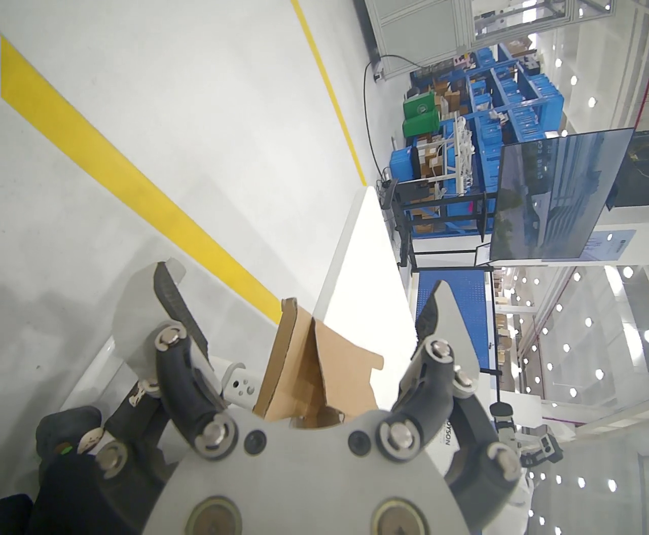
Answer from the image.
Report the depth value at pixel x=430, y=473. [m] Just the number. 0.05
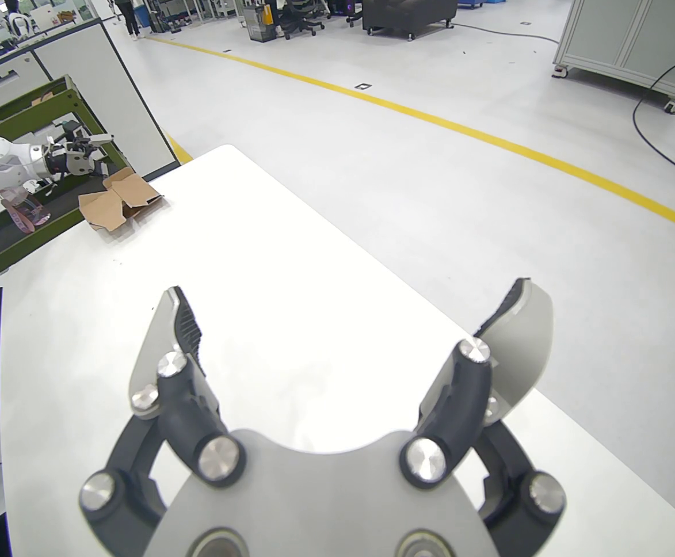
Report the depth value at the carton at x=121, y=200. [m] Just the number. 0.54
